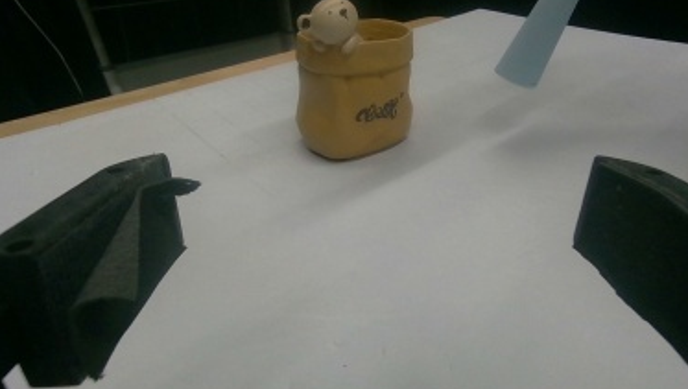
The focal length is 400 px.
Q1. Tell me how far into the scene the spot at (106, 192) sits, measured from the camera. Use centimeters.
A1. Approximately 7.4 centimeters.

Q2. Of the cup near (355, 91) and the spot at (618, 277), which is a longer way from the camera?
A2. The cup near (355, 91).

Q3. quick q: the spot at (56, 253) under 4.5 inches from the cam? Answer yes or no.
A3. Yes.

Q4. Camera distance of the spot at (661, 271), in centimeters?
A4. Approximately 7.5 centimeters.

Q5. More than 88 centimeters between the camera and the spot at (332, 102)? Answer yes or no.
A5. No.

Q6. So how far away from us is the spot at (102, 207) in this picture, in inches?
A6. Approximately 2.8 inches.

